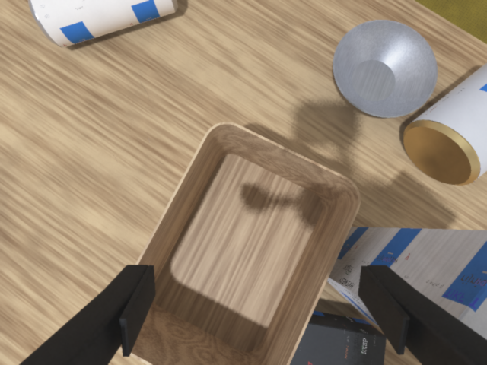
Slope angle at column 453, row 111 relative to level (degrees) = 42
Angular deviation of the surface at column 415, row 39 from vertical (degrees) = 37
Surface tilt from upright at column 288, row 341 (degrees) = 0
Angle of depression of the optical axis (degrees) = 82
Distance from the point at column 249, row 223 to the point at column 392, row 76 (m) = 0.220
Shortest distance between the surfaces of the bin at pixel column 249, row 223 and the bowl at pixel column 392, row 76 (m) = 0.086
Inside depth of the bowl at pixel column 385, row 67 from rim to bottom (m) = 0.026
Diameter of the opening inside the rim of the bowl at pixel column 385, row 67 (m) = 0.100
